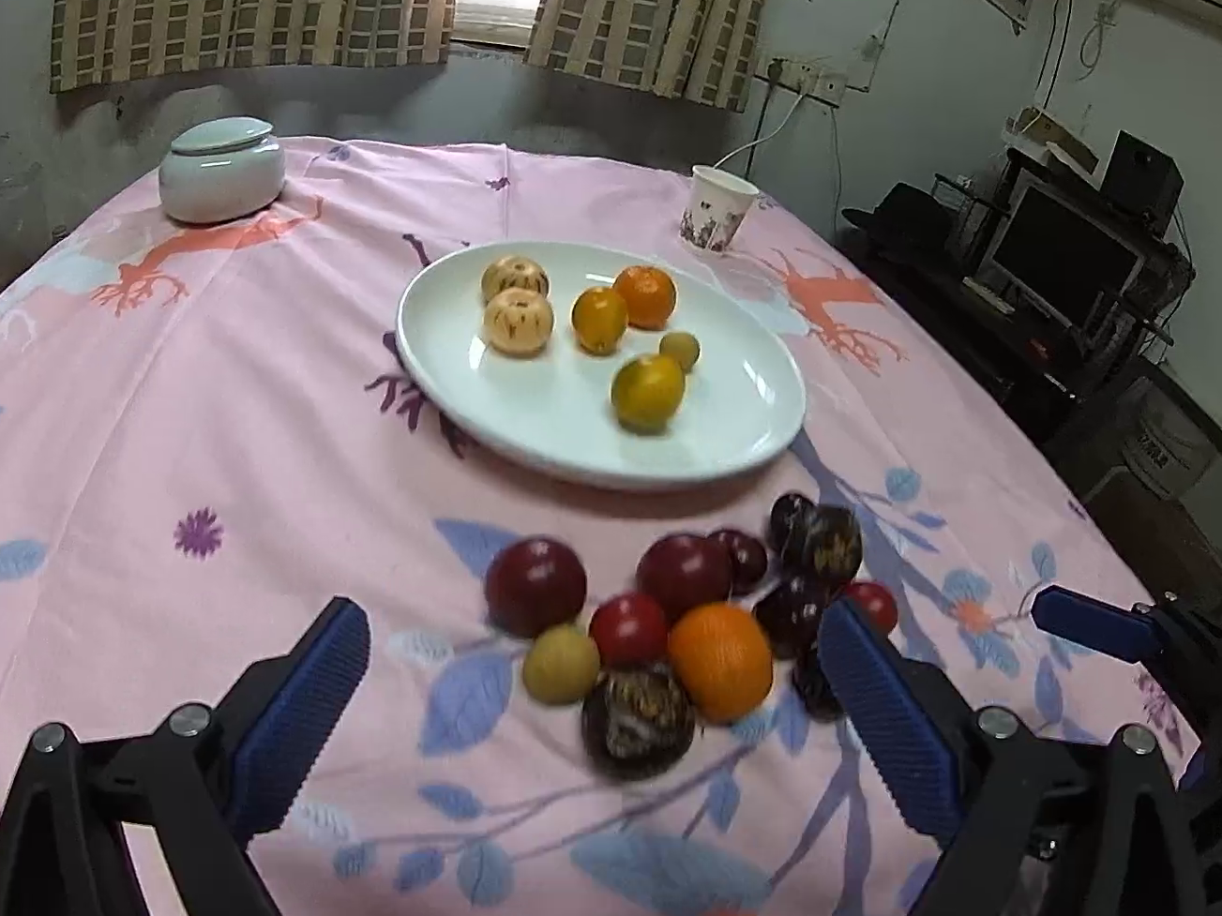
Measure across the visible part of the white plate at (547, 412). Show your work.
Real size: about 24.3 cm
Opposite edges: (397, 328), (805, 404)
Size in pixels = sqrt((805 - 397)^2 + (404 - 328)^2) = 415 px
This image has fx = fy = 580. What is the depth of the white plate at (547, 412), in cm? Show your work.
Distance = focal length * real size / size in pixels = 580 * 24.3 / 415 = 34.0 cm
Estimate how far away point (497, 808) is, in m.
0.160
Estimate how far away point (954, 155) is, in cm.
126.0
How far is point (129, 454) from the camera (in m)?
0.228
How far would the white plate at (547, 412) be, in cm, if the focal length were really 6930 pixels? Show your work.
Distance = focal length * real size / size in pixels = 6930 * 24.3 / 415 = 405.8 cm
